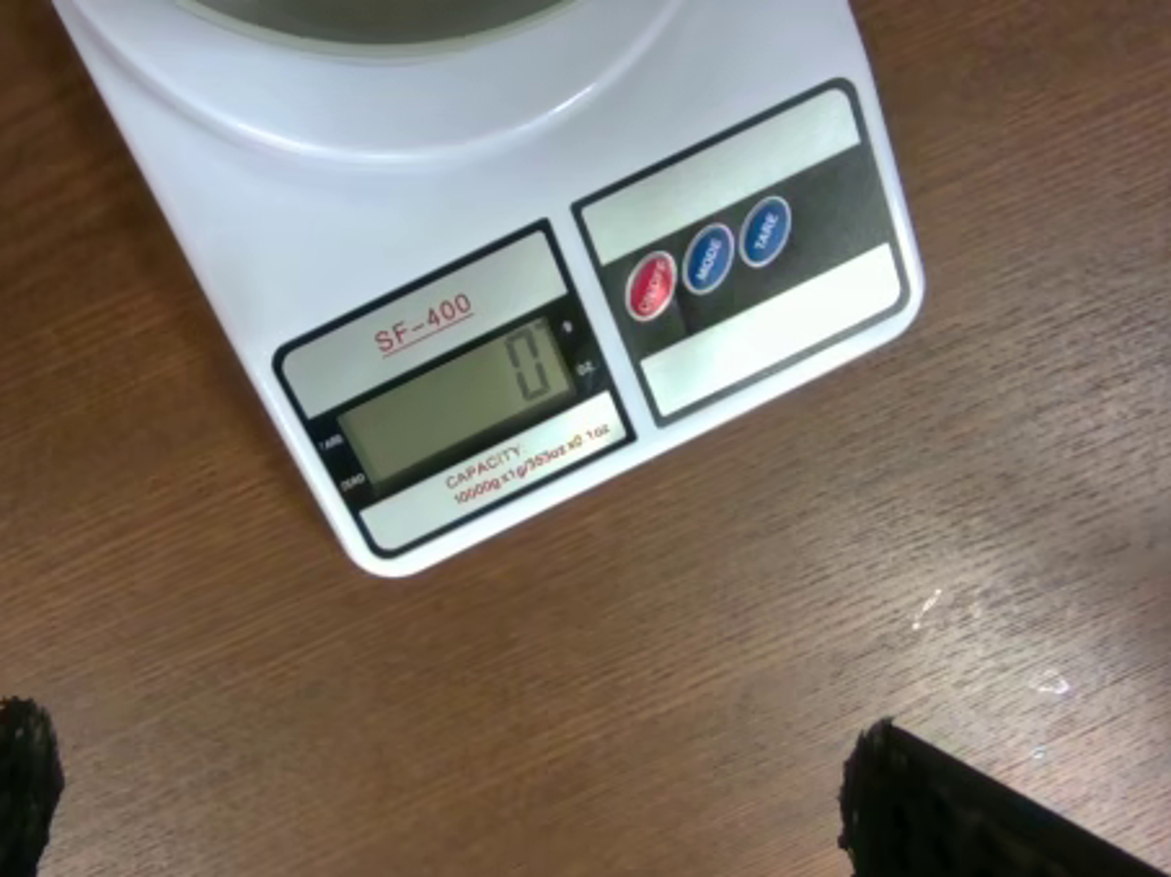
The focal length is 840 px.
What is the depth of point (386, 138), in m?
0.17
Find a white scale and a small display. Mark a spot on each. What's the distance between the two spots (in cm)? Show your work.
White scale: at (544, 228), depth ~ 18.2 cm
Small display: at (502, 384), depth ~ 19.1 cm
Offset in the image plane ~ 3.4 cm
Depth offset = 19.1 - 18.2 = 0.9 cm
Distance = sqrt(offset in the image plane**2 + depth offset**2) = sqrt(3.4**2 + 0.9**2) = 3.5 cm
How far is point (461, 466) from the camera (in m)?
0.19
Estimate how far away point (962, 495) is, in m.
0.23
